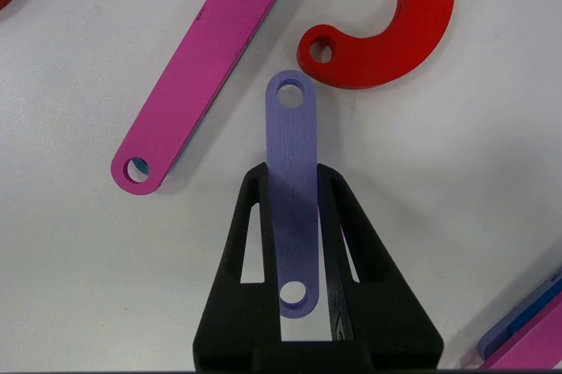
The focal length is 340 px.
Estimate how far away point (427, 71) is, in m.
0.136
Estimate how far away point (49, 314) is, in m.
0.144
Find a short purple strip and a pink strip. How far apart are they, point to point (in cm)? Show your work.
Short purple strip: at (292, 158), depth: about 11.8 cm
Pink strip: at (191, 90), depth: about 12.3 cm
Offset across the image: about 4.4 cm
Depth offset = 12.3 - 11.8 = 0.5 cm
Straight-line distance = sqrt(offset across the image^2 + depth offset^2) = sqrt(4.4^2 + 0.5^2) = 4.4 cm
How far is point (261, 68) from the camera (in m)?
0.134
